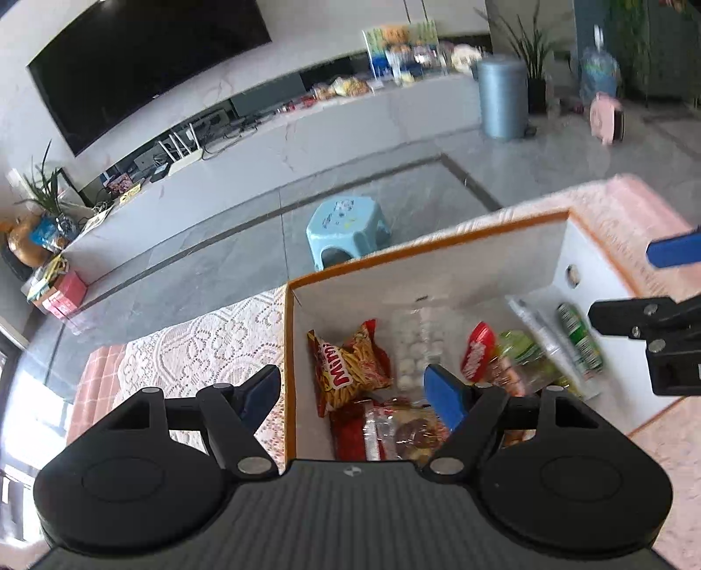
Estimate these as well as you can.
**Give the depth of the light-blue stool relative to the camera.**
It's 92 centimeters away.

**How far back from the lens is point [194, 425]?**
I'd estimate 9 centimeters.

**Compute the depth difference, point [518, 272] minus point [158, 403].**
About 24 centimeters.

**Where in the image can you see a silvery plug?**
I don't see a silvery plug.

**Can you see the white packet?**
Yes.

